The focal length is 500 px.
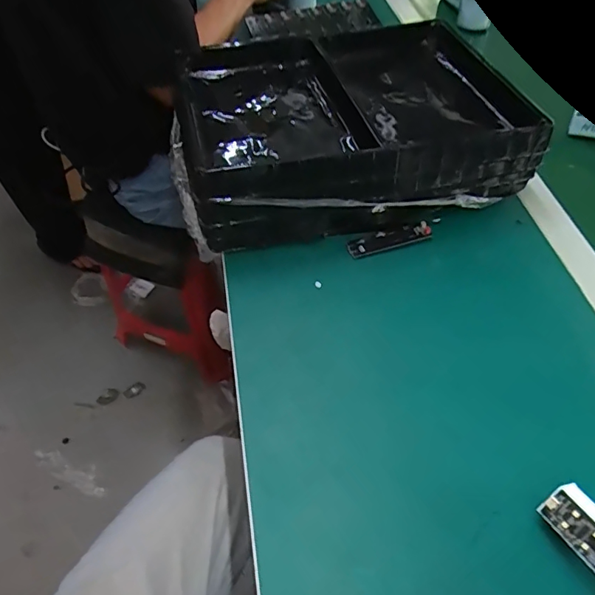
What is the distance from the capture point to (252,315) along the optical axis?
0.472m

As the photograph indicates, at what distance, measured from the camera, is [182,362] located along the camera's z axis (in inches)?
47.28

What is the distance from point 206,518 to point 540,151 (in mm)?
539

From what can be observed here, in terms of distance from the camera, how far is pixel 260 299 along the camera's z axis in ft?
1.591

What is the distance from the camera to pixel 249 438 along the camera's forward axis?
0.395m

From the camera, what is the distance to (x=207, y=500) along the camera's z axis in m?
0.564

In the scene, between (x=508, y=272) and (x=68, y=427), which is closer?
(x=508, y=272)

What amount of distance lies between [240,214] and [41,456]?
36.21 inches

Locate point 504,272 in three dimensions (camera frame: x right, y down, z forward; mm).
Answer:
(211, -25, 508)

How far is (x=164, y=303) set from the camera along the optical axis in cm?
119.3

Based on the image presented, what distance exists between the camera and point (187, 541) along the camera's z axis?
1.730ft

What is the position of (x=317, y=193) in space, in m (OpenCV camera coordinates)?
(0.020, -0.102, 0.486)

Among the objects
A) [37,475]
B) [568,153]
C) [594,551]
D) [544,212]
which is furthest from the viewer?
[37,475]

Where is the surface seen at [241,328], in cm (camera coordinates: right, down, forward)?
(-5.2, 2.8, 46.4)

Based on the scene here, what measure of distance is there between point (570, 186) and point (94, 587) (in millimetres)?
736

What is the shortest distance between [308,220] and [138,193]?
457 mm

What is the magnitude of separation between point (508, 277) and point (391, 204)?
14.0cm

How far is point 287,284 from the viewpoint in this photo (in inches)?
19.60

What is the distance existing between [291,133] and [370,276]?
205mm

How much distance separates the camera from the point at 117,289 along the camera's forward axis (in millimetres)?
1336

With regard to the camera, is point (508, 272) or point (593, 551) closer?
point (593, 551)

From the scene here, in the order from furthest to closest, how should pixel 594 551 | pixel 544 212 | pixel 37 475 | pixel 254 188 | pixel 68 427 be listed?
1. pixel 68 427
2. pixel 37 475
3. pixel 544 212
4. pixel 254 188
5. pixel 594 551

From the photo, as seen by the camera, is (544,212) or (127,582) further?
(544,212)
